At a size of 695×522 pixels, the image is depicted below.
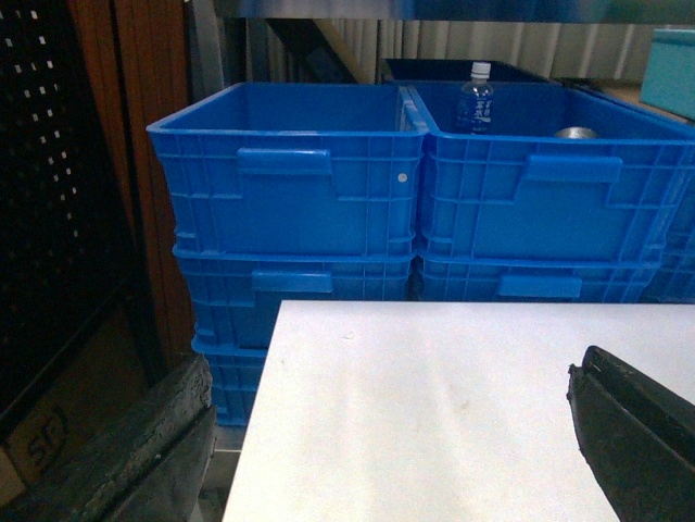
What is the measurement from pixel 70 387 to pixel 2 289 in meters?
0.248

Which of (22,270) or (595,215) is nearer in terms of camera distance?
(595,215)

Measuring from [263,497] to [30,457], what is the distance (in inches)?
25.87

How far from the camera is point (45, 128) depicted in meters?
0.757

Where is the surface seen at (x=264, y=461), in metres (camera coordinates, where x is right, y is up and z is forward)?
(-0.077, -0.158, 0.362)

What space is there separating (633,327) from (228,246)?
506 millimetres

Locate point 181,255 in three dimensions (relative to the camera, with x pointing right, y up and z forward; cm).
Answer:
(-22.3, 2.1, 55.7)

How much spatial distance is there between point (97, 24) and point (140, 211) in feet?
1.159

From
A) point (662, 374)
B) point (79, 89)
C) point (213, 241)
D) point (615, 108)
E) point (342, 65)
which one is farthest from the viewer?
point (342, 65)

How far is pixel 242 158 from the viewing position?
1.564ft

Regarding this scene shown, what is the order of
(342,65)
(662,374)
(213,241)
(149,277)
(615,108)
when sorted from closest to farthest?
1. (662,374)
2. (213,241)
3. (615,108)
4. (149,277)
5. (342,65)

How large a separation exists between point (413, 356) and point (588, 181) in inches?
10.88

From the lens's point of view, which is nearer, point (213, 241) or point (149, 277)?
point (213, 241)

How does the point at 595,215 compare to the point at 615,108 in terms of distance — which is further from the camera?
the point at 615,108

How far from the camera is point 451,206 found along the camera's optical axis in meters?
0.528

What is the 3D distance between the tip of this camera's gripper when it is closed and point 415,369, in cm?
37.5

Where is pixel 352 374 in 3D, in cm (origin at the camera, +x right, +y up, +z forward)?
(-0.6, -10.7, 45.5)

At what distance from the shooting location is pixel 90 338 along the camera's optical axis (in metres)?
0.871

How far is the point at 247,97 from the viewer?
84.7cm

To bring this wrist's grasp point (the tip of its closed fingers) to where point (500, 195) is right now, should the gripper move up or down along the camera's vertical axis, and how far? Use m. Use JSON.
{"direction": "up", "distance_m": 0.113}

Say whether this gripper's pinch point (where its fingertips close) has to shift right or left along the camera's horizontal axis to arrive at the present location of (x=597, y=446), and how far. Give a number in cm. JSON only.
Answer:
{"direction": "right", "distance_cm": 4.2}

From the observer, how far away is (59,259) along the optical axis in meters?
0.801

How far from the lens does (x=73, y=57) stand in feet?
2.586

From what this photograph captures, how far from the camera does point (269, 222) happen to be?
533 mm

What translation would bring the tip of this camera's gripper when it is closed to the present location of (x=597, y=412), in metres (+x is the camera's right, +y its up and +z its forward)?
(0.041, -0.007, -0.010)

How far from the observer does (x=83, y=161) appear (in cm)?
84.3

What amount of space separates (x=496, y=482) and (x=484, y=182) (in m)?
0.316
